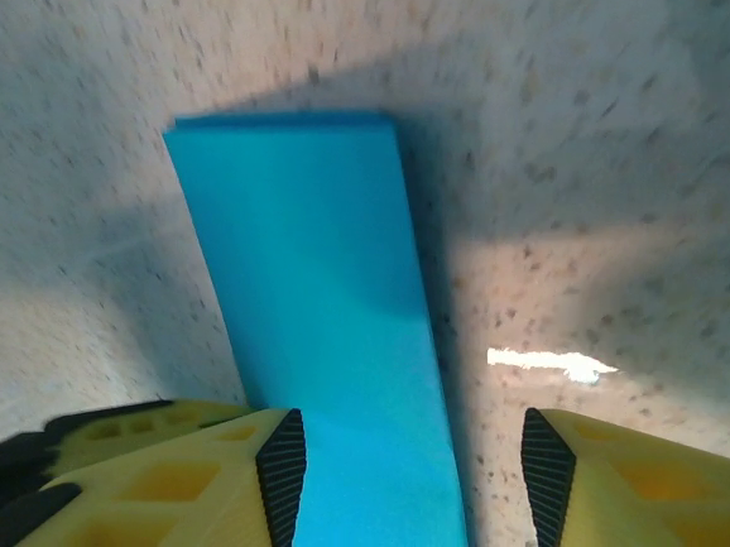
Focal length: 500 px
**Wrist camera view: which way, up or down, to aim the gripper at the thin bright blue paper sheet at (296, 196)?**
Head up to aim at the thin bright blue paper sheet at (296, 196).

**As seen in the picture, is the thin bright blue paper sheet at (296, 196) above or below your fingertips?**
In the picture, the thin bright blue paper sheet at (296, 196) is above the fingertips.

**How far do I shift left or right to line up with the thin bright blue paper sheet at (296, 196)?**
Looks like 30 millimeters left.

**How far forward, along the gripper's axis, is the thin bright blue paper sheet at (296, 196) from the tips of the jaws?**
51 millimeters.

